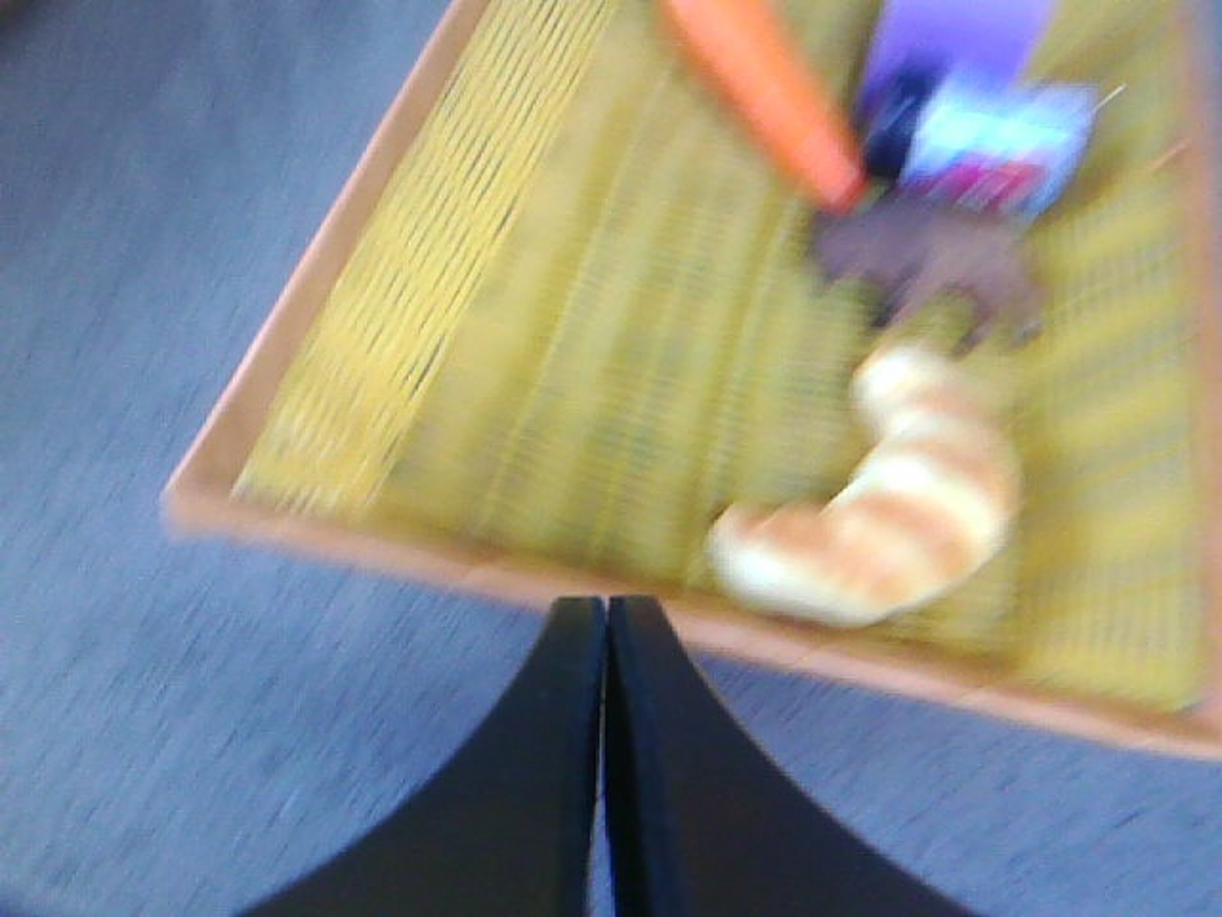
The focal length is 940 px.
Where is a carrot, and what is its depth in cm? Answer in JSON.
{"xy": [736, 42], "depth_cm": 41.1}
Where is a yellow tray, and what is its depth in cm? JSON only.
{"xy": [558, 335], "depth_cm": 36.2}
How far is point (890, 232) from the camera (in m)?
0.373
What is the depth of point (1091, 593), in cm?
28.8
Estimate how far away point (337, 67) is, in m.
0.443
